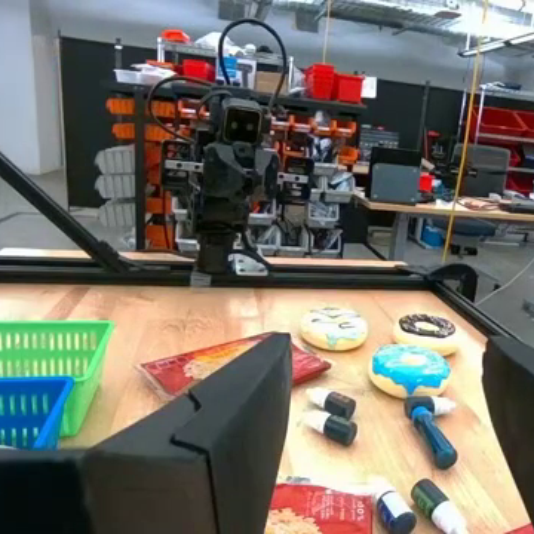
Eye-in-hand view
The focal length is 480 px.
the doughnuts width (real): 3.2 in
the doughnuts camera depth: 18.9 in
